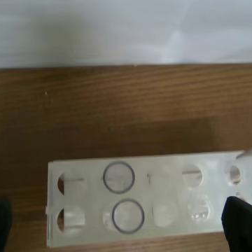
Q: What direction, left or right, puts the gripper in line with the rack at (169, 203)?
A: right
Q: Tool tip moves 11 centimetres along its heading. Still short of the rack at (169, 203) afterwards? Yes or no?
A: No
